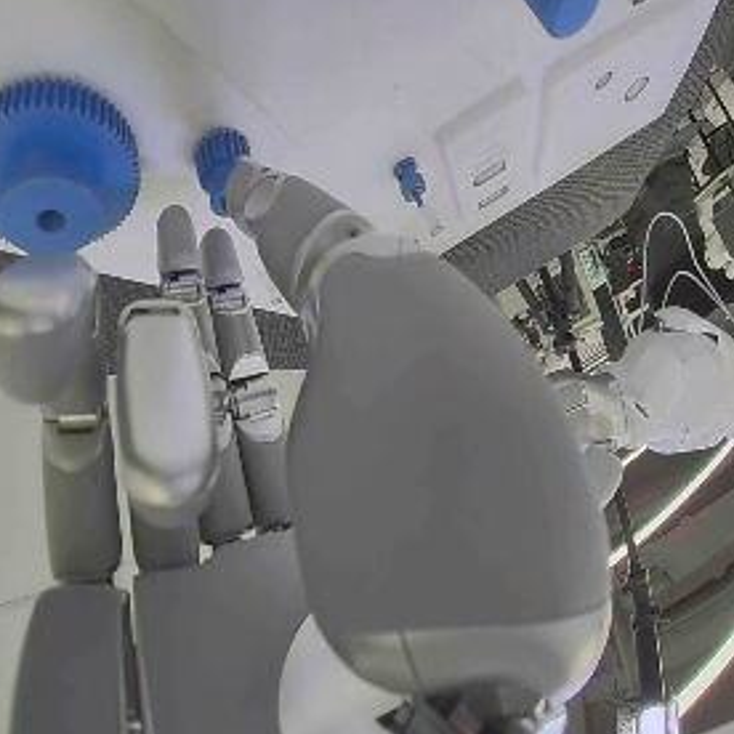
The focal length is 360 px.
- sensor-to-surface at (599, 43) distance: 14cm
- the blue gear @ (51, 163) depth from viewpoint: 7cm
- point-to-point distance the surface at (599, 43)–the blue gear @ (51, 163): 25cm
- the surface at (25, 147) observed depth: 6cm
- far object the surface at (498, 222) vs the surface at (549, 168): the surface at (498, 222)
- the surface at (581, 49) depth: 14cm
